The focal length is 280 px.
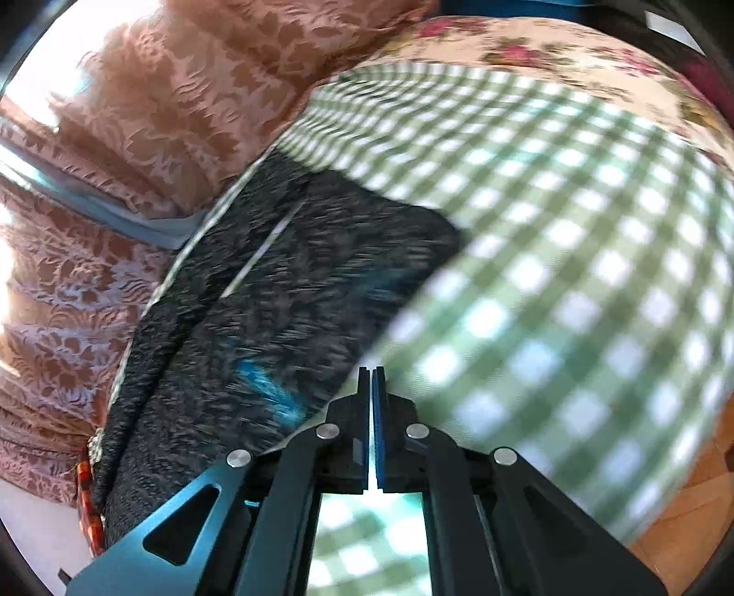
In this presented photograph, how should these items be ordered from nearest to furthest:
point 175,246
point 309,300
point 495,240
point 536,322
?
point 536,322 < point 495,240 < point 309,300 < point 175,246

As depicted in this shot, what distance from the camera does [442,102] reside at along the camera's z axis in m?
0.212

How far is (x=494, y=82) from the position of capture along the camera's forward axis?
182 millimetres

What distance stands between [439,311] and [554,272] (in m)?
0.057

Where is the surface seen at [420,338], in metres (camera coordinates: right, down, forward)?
(0.025, 0.015, 0.129)

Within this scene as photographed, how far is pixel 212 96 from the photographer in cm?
25.6

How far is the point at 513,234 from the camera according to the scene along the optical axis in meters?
0.122

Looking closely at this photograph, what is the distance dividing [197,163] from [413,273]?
374mm

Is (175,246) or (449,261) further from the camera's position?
(175,246)

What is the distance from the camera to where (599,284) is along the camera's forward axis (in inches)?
3.49

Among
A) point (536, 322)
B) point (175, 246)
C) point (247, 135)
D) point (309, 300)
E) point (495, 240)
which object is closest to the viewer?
point (536, 322)

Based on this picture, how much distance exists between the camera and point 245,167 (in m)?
0.367

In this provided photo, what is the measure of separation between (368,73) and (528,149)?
1.062 ft

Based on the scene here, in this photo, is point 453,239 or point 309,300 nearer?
point 453,239

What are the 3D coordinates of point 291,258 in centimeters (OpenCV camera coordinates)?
(-5.3, -3.5, 19.3)

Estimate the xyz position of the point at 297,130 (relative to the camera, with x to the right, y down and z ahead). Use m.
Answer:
(-0.100, -0.256, 0.342)

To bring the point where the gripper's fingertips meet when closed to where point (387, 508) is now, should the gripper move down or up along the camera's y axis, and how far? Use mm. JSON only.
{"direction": "down", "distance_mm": 55}

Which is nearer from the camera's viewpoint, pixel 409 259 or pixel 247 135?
pixel 409 259

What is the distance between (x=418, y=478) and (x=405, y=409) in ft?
0.099

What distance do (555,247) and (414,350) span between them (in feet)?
0.271

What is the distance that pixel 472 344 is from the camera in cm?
11.3

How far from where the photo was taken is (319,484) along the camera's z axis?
6.4 centimetres

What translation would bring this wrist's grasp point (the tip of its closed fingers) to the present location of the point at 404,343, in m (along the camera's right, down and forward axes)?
(0.017, -0.019, 0.003)

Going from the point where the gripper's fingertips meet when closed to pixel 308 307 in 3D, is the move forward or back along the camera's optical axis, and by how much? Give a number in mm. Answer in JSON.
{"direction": "forward", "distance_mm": 38}

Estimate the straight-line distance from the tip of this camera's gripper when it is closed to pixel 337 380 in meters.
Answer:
0.022

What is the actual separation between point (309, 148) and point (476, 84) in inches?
7.88

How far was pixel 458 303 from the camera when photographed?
4.92 inches
